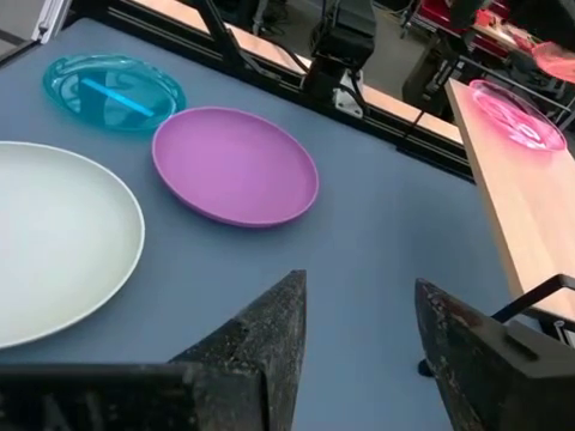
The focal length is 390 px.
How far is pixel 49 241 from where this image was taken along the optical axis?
0.331 m

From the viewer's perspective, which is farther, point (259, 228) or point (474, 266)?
point (474, 266)

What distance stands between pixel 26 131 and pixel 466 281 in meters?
0.524

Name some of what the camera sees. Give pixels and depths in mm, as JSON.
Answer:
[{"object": "magenta plate", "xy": [513, 114], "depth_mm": 514}]

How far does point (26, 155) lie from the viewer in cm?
36.3

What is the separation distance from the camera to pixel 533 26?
1.081 ft

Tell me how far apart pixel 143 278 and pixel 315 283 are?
16.5 centimetres

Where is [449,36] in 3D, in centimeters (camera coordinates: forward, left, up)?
(273.5, -117.7, 129.8)

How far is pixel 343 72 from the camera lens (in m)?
0.608

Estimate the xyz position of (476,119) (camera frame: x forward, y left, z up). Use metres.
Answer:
(0.478, -0.240, 0.123)

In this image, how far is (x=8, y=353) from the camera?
0.900 feet

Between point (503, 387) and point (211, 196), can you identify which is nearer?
point (503, 387)

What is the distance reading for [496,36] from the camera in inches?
96.06

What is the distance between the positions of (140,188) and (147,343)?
0.166 meters

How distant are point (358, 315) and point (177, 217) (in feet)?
0.681

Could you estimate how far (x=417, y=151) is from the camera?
0.657 meters

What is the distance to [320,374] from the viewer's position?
0.337m

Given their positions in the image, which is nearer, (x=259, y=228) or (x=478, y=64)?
(x=259, y=228)
